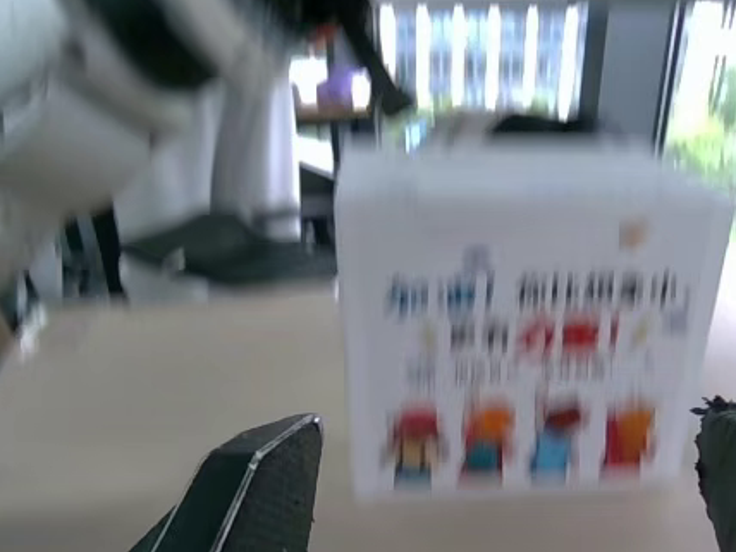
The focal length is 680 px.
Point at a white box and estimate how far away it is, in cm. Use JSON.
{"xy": [528, 284], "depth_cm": 26.3}
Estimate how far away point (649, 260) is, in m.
0.259
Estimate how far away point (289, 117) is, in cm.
98.1
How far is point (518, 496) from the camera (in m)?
0.293
